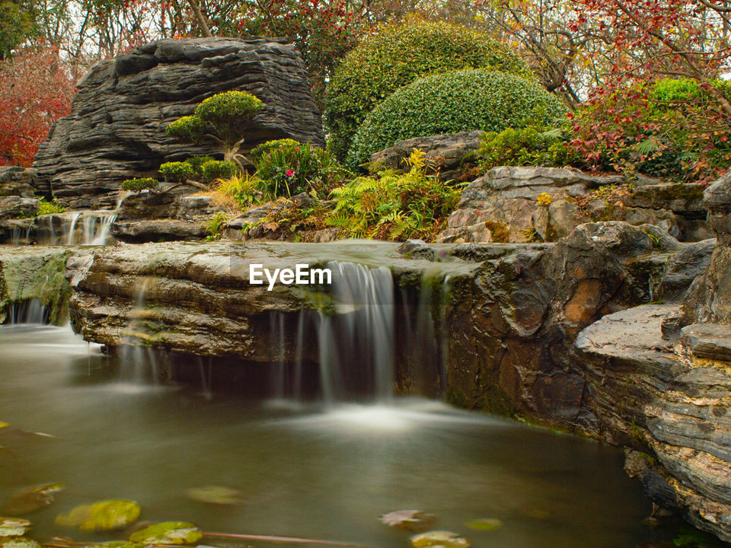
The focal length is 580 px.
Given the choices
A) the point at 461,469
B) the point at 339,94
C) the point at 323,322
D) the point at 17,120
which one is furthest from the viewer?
the point at 17,120

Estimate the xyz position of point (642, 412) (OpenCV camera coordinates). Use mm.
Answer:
(1177, 587, 2443)

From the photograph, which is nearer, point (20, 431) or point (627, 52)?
point (20, 431)

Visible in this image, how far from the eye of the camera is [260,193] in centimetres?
1064

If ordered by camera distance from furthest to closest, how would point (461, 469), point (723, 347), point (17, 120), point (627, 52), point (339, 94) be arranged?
point (17, 120) → point (339, 94) → point (627, 52) → point (461, 469) → point (723, 347)

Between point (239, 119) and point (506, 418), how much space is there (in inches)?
433

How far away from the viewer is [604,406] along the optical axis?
2.73 metres

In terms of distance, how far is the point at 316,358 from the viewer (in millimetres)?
4340

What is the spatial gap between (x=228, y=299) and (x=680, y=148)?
549 centimetres

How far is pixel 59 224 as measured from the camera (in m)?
10.9

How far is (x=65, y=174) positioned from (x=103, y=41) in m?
14.7

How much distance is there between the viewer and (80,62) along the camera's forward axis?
25.0 meters

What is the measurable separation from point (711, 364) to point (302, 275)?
275 cm

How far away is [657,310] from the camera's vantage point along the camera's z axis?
3.07 metres

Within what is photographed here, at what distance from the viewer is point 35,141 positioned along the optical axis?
63.4ft

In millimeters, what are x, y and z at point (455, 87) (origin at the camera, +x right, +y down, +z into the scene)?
(1543, -3176, 9871)

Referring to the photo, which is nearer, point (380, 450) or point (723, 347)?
point (723, 347)

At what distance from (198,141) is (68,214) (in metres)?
3.40

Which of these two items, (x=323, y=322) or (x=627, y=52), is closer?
(x=323, y=322)

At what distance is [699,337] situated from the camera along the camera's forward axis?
6.96 feet

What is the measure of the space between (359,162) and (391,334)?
728 centimetres

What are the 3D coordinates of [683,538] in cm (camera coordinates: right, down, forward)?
(130, 108, 235)

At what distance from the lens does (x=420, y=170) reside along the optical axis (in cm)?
856
